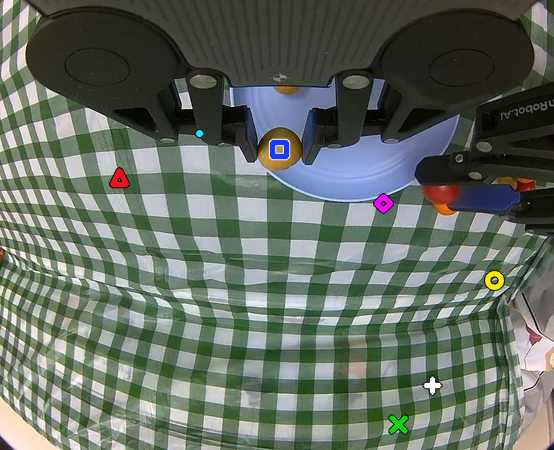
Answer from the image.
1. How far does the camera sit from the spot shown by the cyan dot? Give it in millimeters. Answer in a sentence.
In this image, the depth of the spot shown by the cyan dot is roughly 88 mm.
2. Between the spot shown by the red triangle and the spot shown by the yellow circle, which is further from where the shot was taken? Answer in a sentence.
Of the spot shown by the yellow circle and the spot shown by the red triangle, the one sitting further away is the spot shown by the yellow circle.
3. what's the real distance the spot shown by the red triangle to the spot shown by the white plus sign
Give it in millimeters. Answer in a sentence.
The spot shown by the red triangle and the spot shown by the white plus sign are 615 mm apart.
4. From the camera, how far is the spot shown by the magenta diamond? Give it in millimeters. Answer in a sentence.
From where the picture was taken, the spot shown by the magenta diamond is about 278 mm away.
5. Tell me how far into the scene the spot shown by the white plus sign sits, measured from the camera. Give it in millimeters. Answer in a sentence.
The camera's distance to the spot shown by the white plus sign comes out to 349 mm.
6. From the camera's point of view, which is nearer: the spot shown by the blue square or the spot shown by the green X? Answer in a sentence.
Measured from the camera, the closer of the spot shown by the blue square and the spot shown by the green X is the spot shown by the blue square.
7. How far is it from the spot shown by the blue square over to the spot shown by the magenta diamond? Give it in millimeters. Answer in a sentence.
The spot shown by the blue square and the spot shown by the magenta diamond sit about 191 mm from each other.
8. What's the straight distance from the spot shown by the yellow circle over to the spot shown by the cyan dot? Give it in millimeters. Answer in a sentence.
The estimated distance from the spot shown by the cyan dot to the spot shown by the yellow circle is 526 mm.
